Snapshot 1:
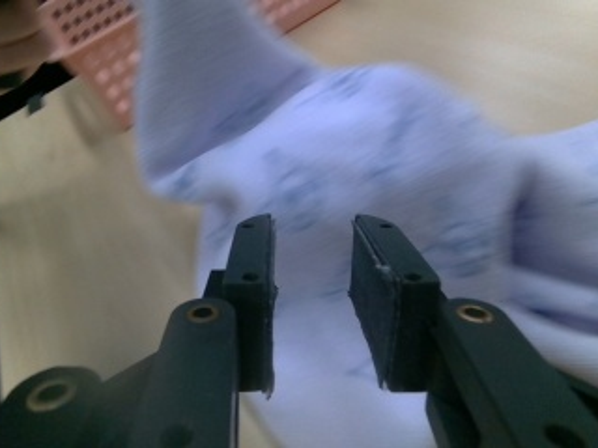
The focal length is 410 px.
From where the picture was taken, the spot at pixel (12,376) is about 23 cm away.
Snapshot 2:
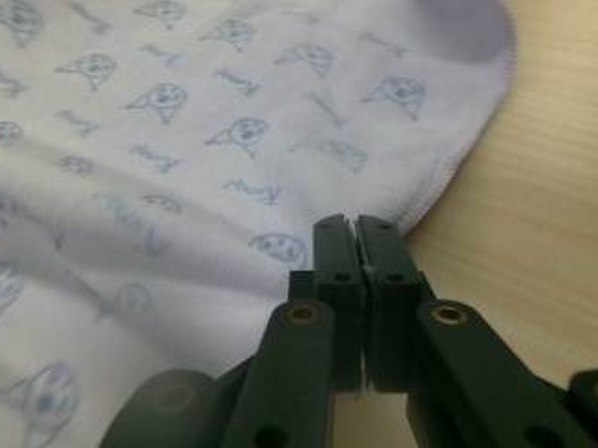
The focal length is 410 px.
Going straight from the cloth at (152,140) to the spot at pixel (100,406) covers 12 cm.
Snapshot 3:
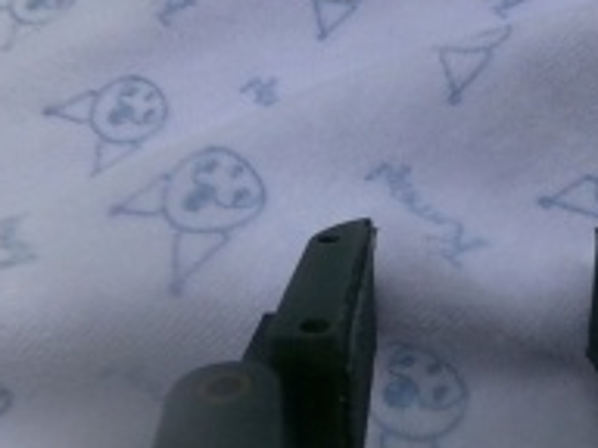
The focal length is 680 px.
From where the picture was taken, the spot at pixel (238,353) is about 13 cm away.
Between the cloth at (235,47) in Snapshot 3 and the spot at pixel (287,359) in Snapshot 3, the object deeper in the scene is the cloth at (235,47) in Snapshot 3.
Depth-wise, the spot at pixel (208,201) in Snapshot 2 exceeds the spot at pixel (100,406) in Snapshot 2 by 5 cm.
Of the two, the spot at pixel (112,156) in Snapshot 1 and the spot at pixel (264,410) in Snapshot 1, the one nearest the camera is the spot at pixel (264,410) in Snapshot 1.
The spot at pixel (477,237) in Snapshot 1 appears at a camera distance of 17 cm.
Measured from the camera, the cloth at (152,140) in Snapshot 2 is 19 cm away.
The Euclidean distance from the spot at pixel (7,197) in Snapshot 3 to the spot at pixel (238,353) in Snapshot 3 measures 9 cm.
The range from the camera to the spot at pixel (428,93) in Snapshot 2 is 19 cm.
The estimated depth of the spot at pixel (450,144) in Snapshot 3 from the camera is 14 cm.
